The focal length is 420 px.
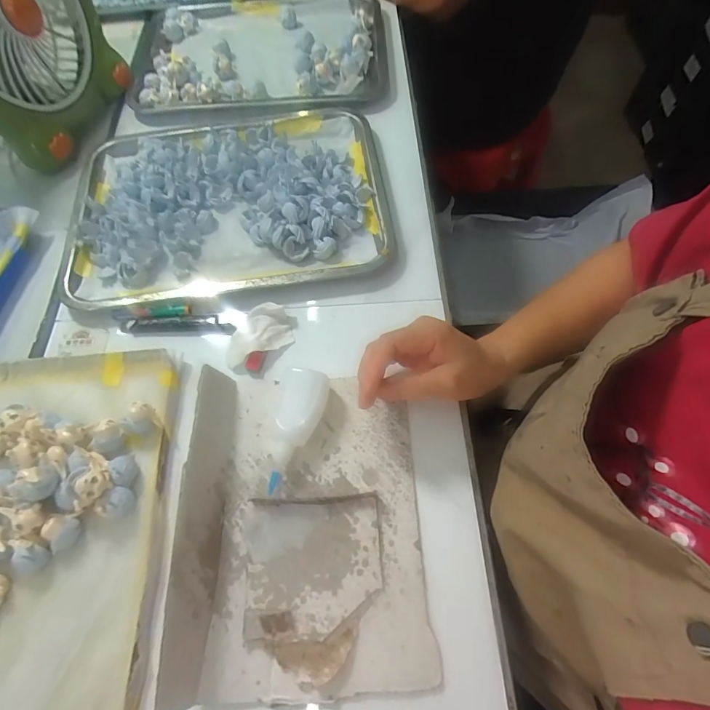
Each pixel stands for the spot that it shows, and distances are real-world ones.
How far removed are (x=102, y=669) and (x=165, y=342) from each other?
26.1 centimetres

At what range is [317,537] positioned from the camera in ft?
1.06

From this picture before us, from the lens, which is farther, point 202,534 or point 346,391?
point 346,391

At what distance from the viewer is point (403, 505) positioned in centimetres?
33.3

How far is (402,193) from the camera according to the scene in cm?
46.7

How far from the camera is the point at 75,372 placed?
0.39 m

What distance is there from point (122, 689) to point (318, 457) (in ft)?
0.66

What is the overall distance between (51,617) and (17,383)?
0.20m

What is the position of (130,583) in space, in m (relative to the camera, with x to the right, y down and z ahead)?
(-0.171, 0.174, 0.316)

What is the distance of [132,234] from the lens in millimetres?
459

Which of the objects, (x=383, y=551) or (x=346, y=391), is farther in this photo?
(x=346, y=391)

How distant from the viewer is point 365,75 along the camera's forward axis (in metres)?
0.57

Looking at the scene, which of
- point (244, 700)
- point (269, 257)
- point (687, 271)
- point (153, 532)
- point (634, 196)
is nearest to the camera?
point (687, 271)

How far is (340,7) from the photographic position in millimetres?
638

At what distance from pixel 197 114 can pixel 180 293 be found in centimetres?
27.4

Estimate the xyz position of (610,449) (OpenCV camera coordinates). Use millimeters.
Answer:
(155, 57, 252)

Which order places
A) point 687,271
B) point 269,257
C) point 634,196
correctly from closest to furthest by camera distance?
point 687,271
point 269,257
point 634,196

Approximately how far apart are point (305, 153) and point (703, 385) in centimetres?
44.1

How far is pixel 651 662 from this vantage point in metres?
0.20

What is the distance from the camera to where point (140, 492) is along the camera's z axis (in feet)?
1.13

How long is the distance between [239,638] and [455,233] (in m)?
0.77

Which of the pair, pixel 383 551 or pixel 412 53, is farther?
pixel 412 53

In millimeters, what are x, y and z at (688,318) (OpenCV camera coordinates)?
(183, -20, 228)
